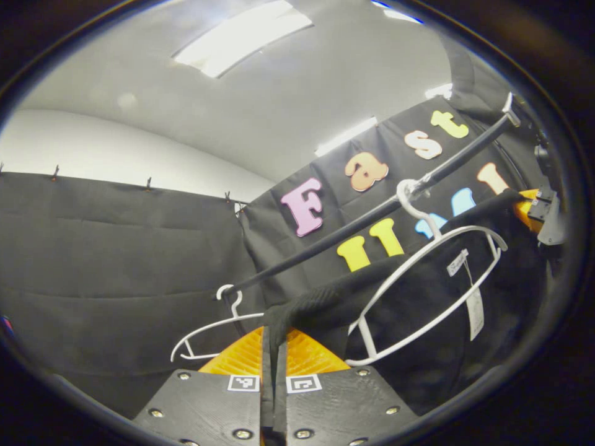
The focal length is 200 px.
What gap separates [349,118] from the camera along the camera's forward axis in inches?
88.49

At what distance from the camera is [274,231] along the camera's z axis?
4.037 feet

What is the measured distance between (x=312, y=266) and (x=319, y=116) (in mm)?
2115

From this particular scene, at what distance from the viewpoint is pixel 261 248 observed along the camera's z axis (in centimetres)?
122.8

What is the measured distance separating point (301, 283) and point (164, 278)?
27.21 inches

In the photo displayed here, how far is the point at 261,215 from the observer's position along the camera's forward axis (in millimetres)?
1324

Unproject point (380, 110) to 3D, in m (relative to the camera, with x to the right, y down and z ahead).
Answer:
(1.211, -1.736, 2.153)

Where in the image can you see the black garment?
[414, 310]

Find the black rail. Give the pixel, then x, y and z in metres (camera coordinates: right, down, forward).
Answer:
(370,213), at (0.110, -0.016, 0.284)

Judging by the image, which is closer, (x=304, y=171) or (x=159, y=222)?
(x=159, y=222)

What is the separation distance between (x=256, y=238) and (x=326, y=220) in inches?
19.45

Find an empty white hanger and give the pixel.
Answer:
(209, 329)

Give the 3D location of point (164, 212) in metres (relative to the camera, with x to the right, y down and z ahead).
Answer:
(-0.749, -0.074, 0.942)

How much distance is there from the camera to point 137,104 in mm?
1135

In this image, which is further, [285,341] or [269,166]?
[269,166]

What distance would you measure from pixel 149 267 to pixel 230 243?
1.862ft

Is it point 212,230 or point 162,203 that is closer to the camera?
point 162,203

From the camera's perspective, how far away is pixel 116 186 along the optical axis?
0.752m

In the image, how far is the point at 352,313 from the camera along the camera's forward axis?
15.4 cm

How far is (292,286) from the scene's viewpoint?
1.031 m
